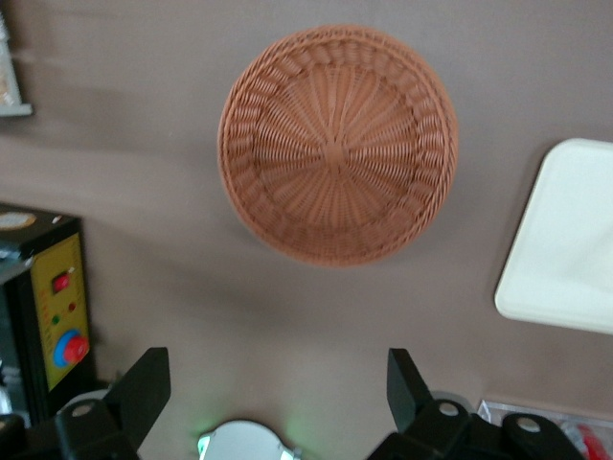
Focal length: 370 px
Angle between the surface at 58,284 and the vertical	0°
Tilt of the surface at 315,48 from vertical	25°
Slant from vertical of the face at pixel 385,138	88°
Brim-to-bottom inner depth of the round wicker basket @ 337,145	47 mm
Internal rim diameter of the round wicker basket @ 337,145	274 mm
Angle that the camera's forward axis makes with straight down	21°
